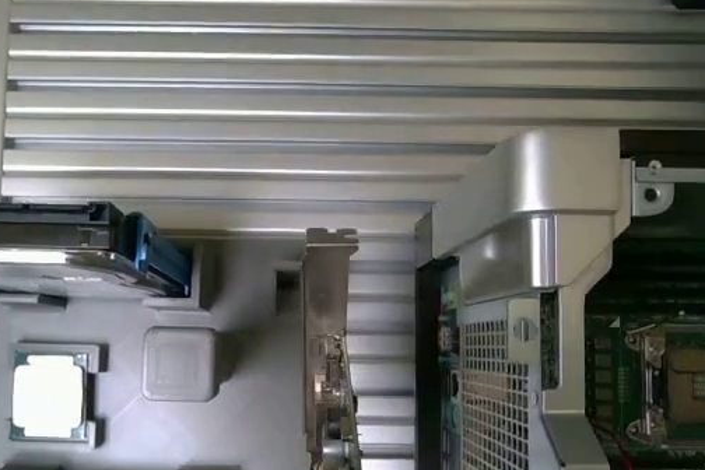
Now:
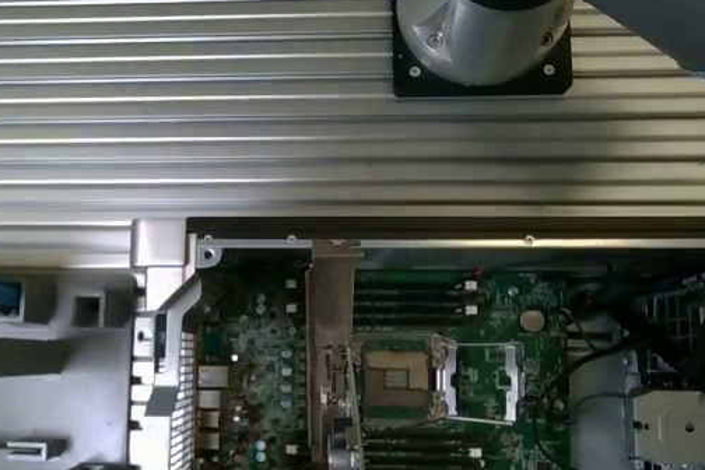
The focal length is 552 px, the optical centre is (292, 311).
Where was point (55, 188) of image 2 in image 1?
[212, 121]
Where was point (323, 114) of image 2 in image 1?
[580, 31]
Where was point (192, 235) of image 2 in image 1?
[626, 161]
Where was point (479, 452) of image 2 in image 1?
out of view
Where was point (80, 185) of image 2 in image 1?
[247, 118]
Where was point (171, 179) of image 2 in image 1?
[377, 113]
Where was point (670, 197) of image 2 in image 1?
out of view
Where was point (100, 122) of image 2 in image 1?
[272, 32]
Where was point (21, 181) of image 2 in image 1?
[163, 110]
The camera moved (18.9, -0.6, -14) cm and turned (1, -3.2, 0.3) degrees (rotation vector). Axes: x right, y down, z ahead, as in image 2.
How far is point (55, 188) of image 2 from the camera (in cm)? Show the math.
In image 1: (212, 121)
Lens distortion: small
Corrected for the turn = (212, 121) rotated by (-1, 3.2, -0.3) degrees = (243, 133)
Shift in x = 243 - 55 = 188 px
Pixels from centre = 243 - 292 = -49 px
Depth = (focal length * move right - pixels from centre * move ahead) / shift = (552 * 18.9 - (-49) * (-14)) / 188 = (10432.8 - 686) / 188 = 9746.8 / 188 = 51.8 cm
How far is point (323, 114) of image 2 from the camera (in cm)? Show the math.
In image 1: (580, 31)
Lens distortion: small
Corrected for the turn = (580, 31) rotated by (-1, 3.2, -0.3) degrees = (616, 33)
Shift in x = 616 - 323 = 293 px
Pixels from centre = 616 - 292 = 324 px
Depth = (focal length * move right - pixels from centre * move ahead) / shift = (552 * 18.9 - 324 * (-14)) / 293 = (10432.8 - (-4536)) / 293 = 14968.8 / 293 = 51.1 cm
